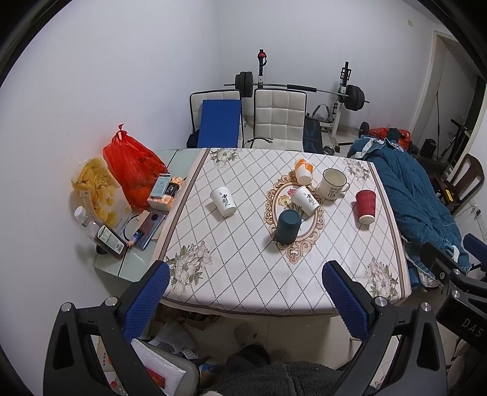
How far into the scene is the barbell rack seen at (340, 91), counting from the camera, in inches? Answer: Somewhere near 65.5 in.
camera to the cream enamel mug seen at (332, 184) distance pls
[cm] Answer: I'd estimate 59.4 cm.
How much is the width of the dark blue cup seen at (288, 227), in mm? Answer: Around 65 mm, I'd say.
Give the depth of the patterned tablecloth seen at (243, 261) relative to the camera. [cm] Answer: Looks like 53.1 cm.
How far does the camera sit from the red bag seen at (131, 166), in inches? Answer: About 23.3 in from the camera.
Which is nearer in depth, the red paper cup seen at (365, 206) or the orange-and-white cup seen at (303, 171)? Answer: The red paper cup is the nearer one.
